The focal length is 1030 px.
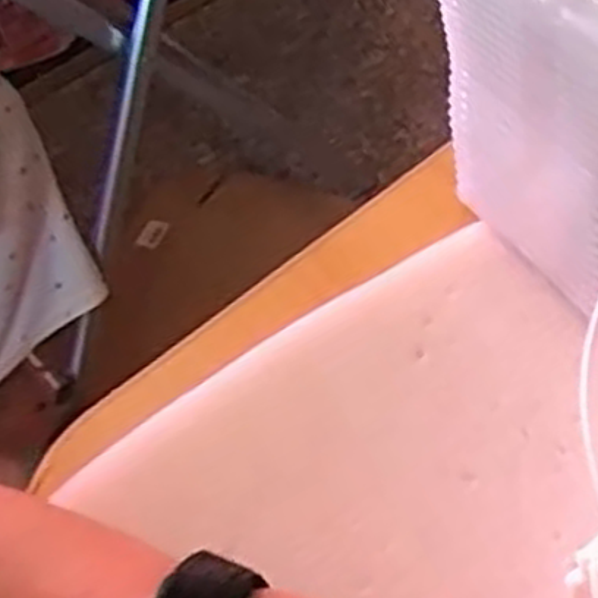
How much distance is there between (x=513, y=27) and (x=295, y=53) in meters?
1.25

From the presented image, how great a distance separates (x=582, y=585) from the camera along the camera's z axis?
1.066 ft

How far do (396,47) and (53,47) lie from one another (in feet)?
1.67

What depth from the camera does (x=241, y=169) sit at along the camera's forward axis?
1.49m

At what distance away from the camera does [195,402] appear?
39.5 centimetres

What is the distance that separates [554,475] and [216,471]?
12.1 centimetres

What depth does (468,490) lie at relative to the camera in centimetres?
36.6

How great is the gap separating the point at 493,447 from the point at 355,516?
5.5 centimetres

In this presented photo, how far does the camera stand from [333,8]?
4.902 feet

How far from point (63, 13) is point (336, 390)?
27.18 inches

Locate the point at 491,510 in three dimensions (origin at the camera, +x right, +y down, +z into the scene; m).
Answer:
(0.067, 0.073, 0.362)

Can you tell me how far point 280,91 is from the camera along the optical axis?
154.9cm

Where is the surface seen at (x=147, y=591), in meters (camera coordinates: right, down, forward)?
(-0.041, 0.082, 0.312)

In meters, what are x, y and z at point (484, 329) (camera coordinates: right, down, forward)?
(0.073, 0.012, 0.406)

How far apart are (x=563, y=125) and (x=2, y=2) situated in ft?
4.14

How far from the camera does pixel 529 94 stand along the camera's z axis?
357 mm

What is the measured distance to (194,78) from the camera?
135.4cm

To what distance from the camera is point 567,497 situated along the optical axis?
35.9cm
